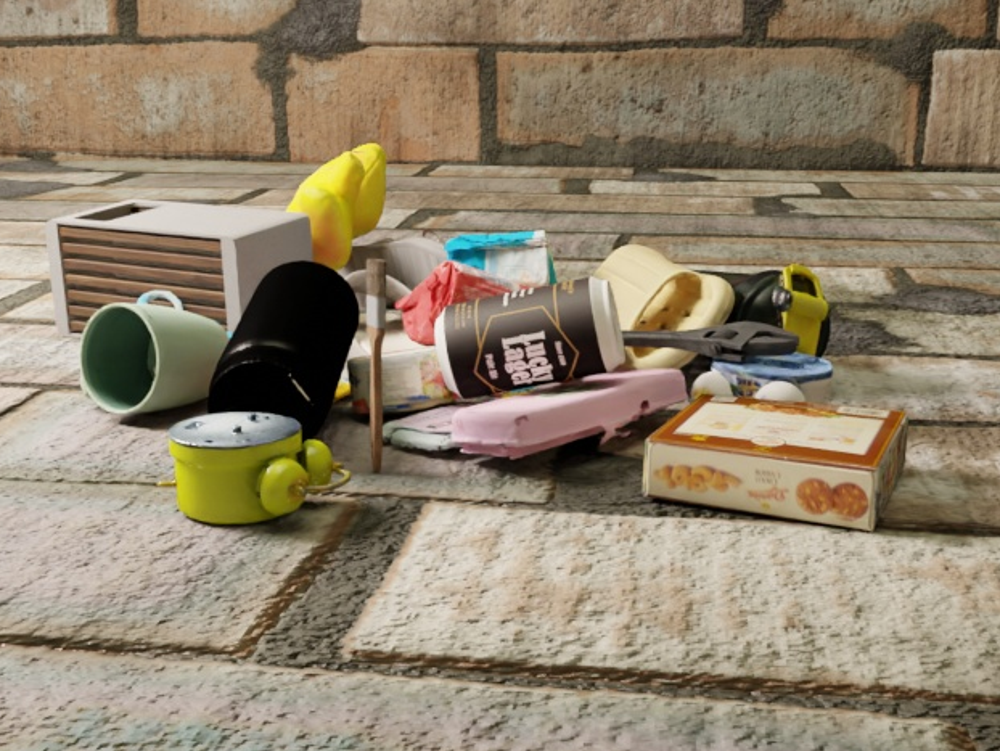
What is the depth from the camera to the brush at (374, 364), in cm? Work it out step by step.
Opposite edges: (377, 255), (374, 473)
True size across the line of sight ~ 14.6 cm
Size in the image = sqrt((377 - 374)**2 + (473 - 255)**2) = 218 px
Focal length ~ 1480 px
Distance from the camera = focal length * true size / size in the image = 1480 * 14.6 / 218 = 99.1 cm
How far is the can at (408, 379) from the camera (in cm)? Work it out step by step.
Opposite edges: (353, 413), (456, 398)
True size across the line of sight ~ 8.0 cm
Size in the image = sqrt((456 - 353)**2 + (413 - 398)**2) = 104 px
Distance from the camera = focal length * true size / size in the image = 1480 * 8.0 / 104 = 113.8 cm
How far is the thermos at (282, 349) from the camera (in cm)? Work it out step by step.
Opposite edges: (313, 261), (264, 412)
True size across the line of sight ~ 11.5 cm
Size in the image = sqrt((313 - 264)**2 + (412 - 261)**2) = 159 px
Distance from the camera = focal length * true size / size in the image = 1480 * 11.5 / 159 = 107.0 cm
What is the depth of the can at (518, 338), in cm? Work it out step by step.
Opposite edges: (437, 357), (618, 320)
True size across the line of sight ~ 13.5 cm
Size in the image = sqrt((618 - 437)**2 + (357 - 320)**2) = 185 px
Distance from the camera = focal length * true size / size in the image = 1480 * 13.5 / 185 = 108.0 cm
